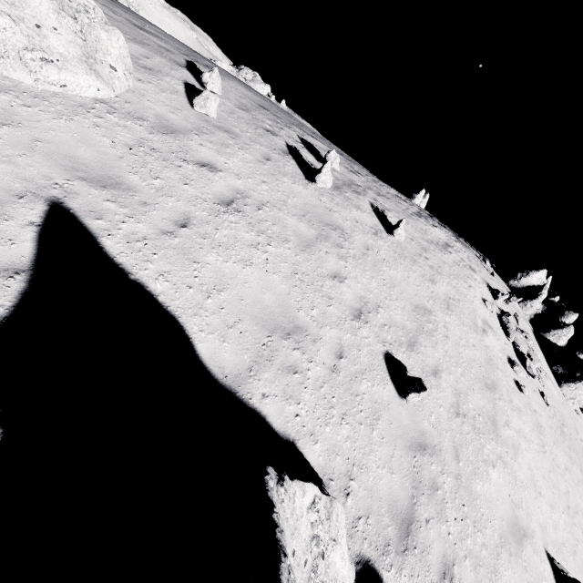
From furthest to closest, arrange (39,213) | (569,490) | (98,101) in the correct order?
(569,490) → (98,101) → (39,213)

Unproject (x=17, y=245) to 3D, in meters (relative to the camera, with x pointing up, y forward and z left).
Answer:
(0.59, 3.75, 3.52)

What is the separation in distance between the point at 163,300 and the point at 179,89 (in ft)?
22.1

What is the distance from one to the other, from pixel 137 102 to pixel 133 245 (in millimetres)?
4162

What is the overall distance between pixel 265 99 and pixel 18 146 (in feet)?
38.3

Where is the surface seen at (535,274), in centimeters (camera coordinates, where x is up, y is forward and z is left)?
(124, 2150, -1797)

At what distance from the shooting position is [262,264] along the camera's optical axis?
618 cm

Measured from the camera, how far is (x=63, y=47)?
5445 mm

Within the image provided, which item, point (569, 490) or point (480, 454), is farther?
point (569, 490)

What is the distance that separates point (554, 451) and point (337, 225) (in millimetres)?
12808

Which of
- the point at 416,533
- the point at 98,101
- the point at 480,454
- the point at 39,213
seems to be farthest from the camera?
the point at 480,454

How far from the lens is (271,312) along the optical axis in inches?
224

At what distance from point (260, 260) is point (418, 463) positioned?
546 centimetres

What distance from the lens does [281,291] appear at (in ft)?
20.1

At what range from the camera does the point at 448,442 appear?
23.6ft

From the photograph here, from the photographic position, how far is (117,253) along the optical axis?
4.44m

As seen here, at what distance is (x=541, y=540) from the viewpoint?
787 centimetres

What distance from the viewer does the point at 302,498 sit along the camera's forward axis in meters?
3.62

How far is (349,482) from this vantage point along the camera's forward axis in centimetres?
494

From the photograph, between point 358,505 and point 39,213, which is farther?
point 358,505

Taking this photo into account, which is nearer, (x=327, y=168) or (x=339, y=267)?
(x=339, y=267)

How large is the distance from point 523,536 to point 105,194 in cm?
1217

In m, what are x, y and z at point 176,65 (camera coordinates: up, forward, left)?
(6.84, 8.81, 3.48)
